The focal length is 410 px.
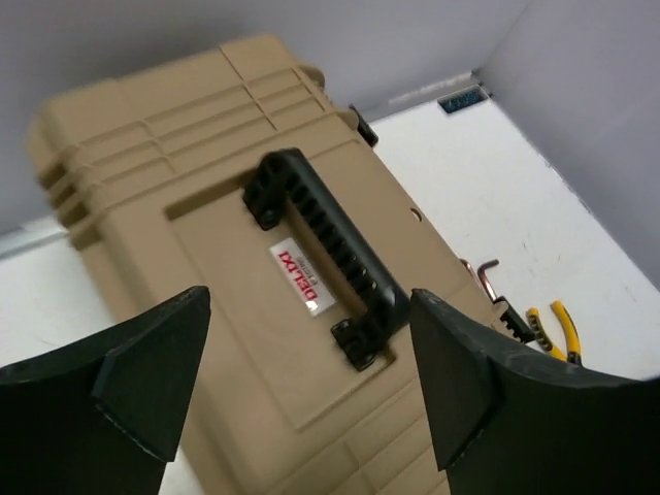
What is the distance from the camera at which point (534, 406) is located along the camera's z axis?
0.061 meters

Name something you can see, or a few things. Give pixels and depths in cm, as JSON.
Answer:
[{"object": "toolbox handle", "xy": [344, 235], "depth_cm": 23.8}]

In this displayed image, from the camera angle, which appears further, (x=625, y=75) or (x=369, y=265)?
(x=625, y=75)

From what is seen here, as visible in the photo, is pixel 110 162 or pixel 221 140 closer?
pixel 110 162

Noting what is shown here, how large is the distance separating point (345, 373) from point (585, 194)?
0.678 m

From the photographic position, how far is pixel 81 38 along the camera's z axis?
32.2cm

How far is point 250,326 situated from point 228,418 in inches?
2.31

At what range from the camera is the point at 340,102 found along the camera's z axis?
0.622 metres

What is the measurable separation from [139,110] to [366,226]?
187 mm

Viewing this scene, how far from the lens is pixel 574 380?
0.065m

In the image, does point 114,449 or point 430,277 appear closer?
point 114,449

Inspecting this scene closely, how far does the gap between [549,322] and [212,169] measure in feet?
1.679

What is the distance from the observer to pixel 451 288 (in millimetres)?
289

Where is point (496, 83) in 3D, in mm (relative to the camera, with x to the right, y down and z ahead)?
(340, -328, 783)

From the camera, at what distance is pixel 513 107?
77.7 cm

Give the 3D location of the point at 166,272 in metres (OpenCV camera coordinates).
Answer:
(-0.098, 0.013, 0.255)

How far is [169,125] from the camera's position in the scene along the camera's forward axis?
11.67 inches

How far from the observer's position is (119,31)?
1.096 ft
